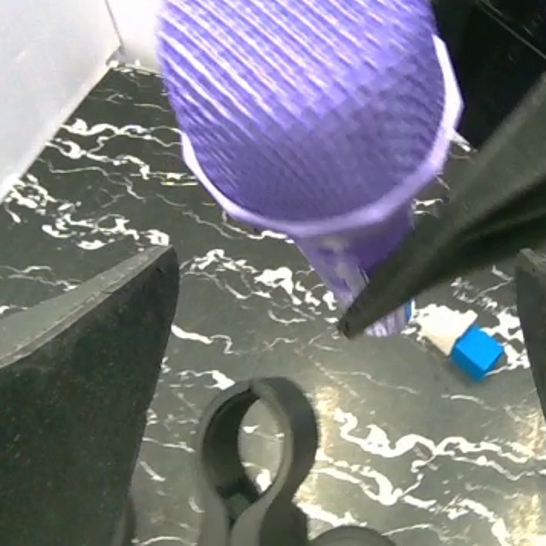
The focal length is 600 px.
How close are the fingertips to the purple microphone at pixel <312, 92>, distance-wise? 3.0 in
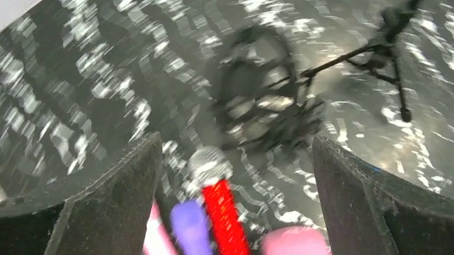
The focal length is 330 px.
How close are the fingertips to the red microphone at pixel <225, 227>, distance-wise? 13.1 in
